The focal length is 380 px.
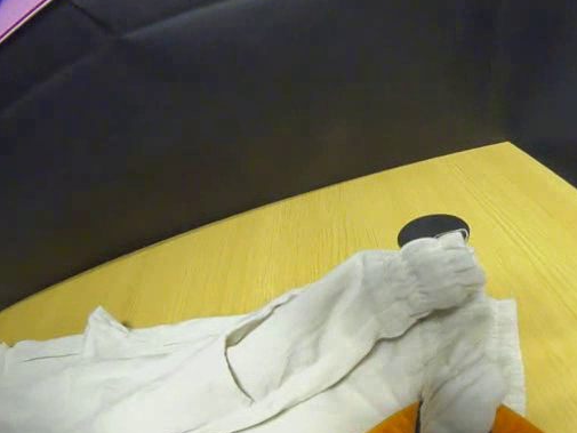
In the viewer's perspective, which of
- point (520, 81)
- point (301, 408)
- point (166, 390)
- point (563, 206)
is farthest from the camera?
point (520, 81)

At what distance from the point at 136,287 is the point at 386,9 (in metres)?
0.397

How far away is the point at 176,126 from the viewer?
1.114 feet

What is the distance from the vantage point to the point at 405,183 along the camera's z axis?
375 millimetres

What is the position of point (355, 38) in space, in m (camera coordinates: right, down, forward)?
(0.044, -0.183, 0.295)

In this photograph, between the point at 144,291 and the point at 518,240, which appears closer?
the point at 518,240

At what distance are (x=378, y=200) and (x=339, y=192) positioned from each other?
0.178ft

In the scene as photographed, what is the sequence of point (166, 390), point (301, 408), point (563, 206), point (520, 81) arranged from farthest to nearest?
1. point (520, 81)
2. point (563, 206)
3. point (166, 390)
4. point (301, 408)

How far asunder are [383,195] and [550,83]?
0.251 meters

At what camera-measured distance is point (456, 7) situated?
0.269m

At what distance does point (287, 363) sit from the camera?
0.629ft

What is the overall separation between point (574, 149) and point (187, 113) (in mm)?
476

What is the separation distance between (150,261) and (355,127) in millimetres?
294

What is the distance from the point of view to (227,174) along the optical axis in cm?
39.0

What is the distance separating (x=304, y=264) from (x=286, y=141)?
14.4 centimetres

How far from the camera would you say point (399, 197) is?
1.167 ft

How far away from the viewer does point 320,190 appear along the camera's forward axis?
1.382 feet

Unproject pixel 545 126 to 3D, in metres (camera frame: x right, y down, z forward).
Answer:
(0.305, -0.139, 0.360)

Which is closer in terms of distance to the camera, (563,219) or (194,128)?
(563,219)

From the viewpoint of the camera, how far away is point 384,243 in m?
0.302

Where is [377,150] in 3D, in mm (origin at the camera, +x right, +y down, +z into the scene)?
(94, -83, 388)

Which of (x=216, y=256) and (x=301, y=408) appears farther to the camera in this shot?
(x=216, y=256)

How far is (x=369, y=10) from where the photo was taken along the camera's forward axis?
0.904 ft
